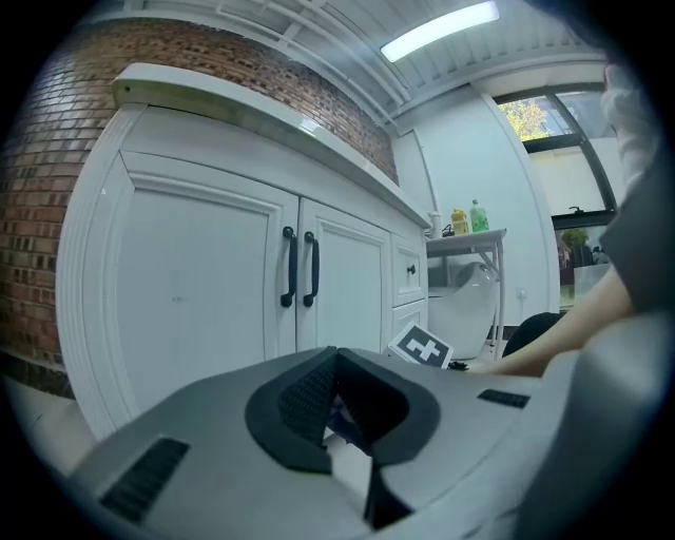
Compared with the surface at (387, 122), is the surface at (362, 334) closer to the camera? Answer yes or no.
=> Yes
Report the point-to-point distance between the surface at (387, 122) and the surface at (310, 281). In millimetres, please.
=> About 2710 mm
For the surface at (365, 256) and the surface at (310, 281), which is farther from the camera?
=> The surface at (365, 256)
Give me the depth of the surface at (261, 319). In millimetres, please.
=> About 213 mm
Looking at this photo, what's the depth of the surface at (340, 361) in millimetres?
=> About 97 mm
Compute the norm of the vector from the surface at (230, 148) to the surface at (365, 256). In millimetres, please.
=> About 345 mm
